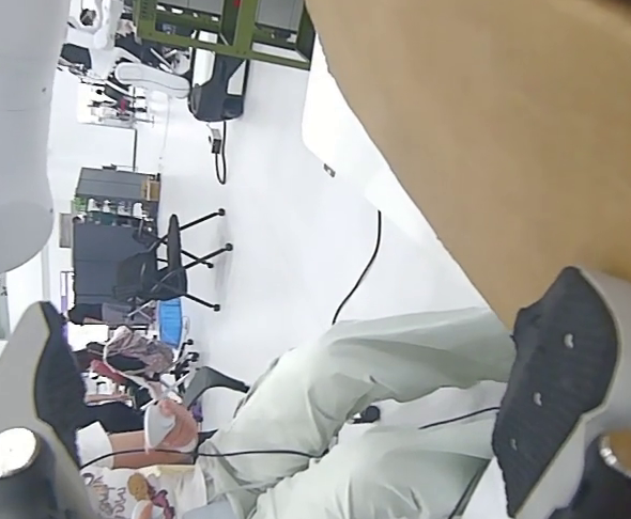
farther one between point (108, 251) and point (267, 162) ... point (108, 251)
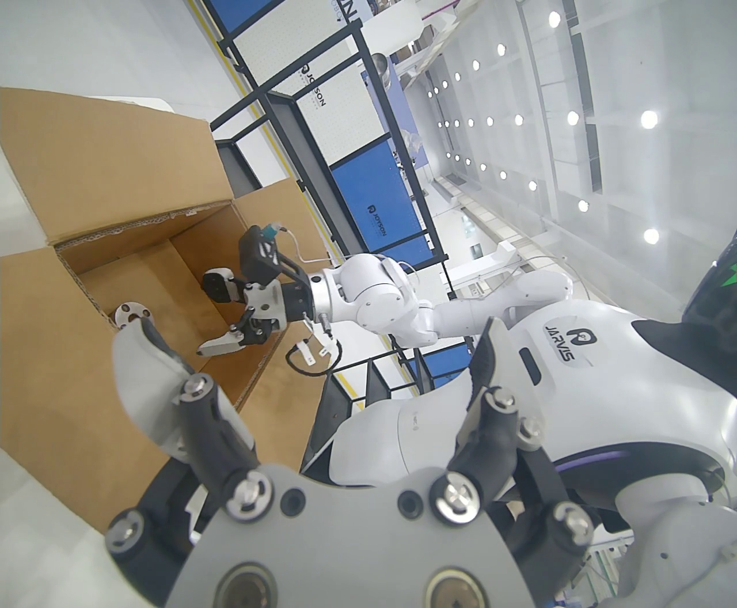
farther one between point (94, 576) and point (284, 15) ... point (284, 15)
